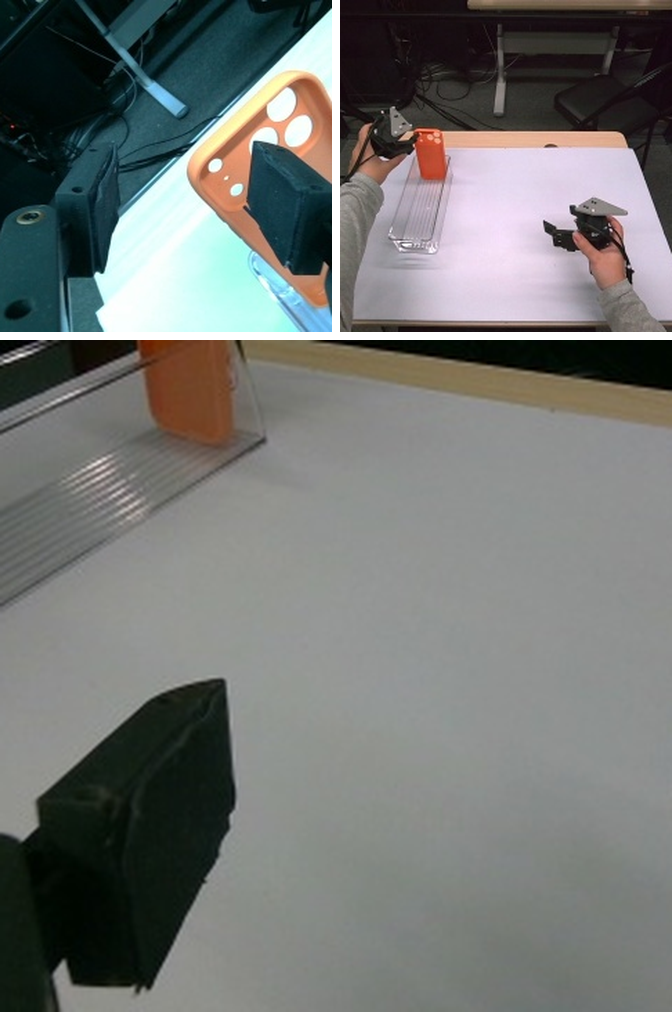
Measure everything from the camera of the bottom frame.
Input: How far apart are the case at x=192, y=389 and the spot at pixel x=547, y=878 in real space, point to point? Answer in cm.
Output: Around 35.7 cm
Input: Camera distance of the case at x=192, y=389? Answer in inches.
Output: Around 15.4 in
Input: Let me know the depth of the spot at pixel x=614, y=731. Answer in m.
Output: Around 0.199 m
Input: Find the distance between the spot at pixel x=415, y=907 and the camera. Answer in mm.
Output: Around 173 mm
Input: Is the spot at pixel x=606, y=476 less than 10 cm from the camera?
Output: Nope
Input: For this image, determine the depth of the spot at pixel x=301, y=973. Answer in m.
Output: Around 0.168 m
